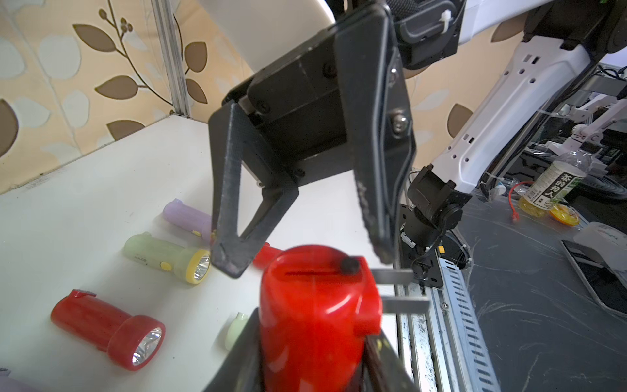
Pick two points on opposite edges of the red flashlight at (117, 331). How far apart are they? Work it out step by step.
Physical size ≈ 12.5 cm
Edges: (59, 301), (156, 352)
Size in pixels = √((156 − 59)² + (352 − 301)²) = 110 px
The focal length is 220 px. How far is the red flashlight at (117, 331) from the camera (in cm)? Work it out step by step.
Distance from the camera = focal length × physical size ÷ size in pixels = 220 × 12.5 ÷ 110 = 25.0 cm
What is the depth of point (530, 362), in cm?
31.3
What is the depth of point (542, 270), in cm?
44.8
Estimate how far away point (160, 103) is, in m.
0.695
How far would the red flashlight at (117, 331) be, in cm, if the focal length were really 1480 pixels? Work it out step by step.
Distance from the camera = focal length × physical size ÷ size in pixels = 1480 × 12.5 ÷ 110 = 168.2 cm
